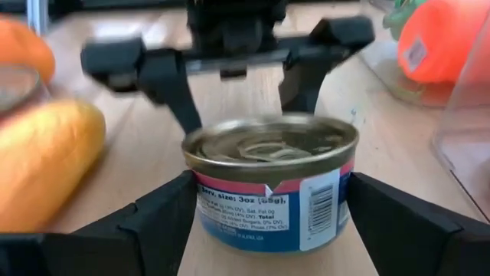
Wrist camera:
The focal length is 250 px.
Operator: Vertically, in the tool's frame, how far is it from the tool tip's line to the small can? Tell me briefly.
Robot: Should be 1.0 centimetres up.
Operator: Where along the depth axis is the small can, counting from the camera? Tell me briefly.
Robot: The camera is 8.9 centimetres from the small can.
